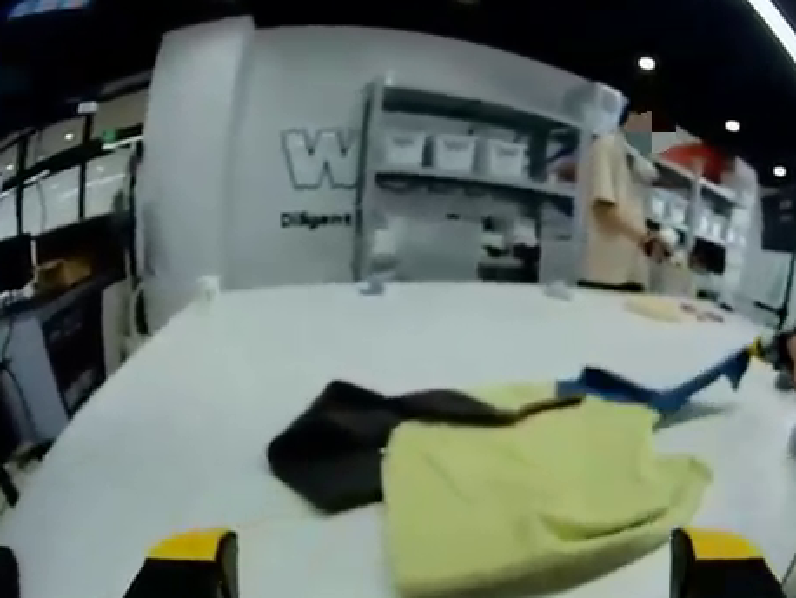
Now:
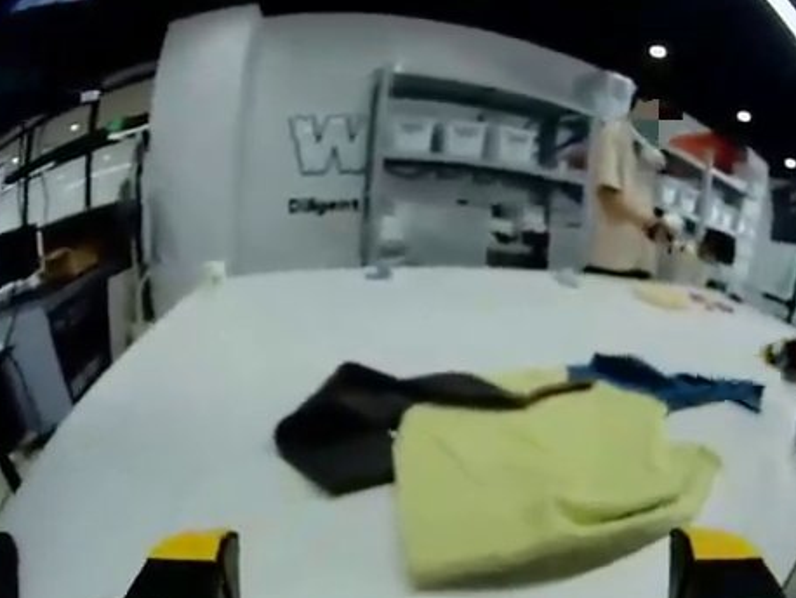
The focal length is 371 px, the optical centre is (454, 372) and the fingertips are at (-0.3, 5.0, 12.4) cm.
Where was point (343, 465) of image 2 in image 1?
[333, 483]
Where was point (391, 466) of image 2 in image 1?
[380, 484]
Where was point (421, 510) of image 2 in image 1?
[410, 527]
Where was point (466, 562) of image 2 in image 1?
[454, 578]
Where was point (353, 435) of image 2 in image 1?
[343, 453]
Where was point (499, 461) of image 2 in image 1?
[488, 477]
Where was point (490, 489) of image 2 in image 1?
[479, 505]
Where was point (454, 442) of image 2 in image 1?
[443, 459]
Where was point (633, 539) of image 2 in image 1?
[622, 553]
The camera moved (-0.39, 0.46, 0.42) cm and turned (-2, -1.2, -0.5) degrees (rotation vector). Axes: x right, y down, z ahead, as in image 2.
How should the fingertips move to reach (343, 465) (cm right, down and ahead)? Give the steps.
Same point in image 1: (333, 483)
Lens distortion: small
Corrected for the turn = (333, 483) rotated by (2, 1.2, 0.5) degrees = (342, 467)
Parallax in y = 467 − 465 = 2 px, too small to triangulate
Depth ≈ 31.1 cm
Right of the camera ≈ -9.8 cm
Down from the camera ≈ 8.3 cm
Offset = (right, down, depth) − fingertips = (-9.8, 8.3, 31.1) − (-0.3, 5.0, 12.4) = (-9.5, 3.3, 18.7) cm
Between the fingers? no
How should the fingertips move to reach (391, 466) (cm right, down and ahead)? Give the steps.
Same point in image 1: (380, 484)
Lens distortion: small
Corrected for the turn = (380, 484) rotated by (2, 1.2, 0.5) degrees = (388, 469)
Parallax in x = 388 − 391 = -3 px, too small to triangulate
Depth ≈ 31.7 cm
Right of the camera ≈ -5.5 cm
Down from the camera ≈ 8.4 cm
Offset = (right, down, depth) − fingertips = (-5.5, 8.4, 31.7) − (-0.3, 5.0, 12.4) = (-5.2, 3.4, 19.3) cm
Between the fingers? no
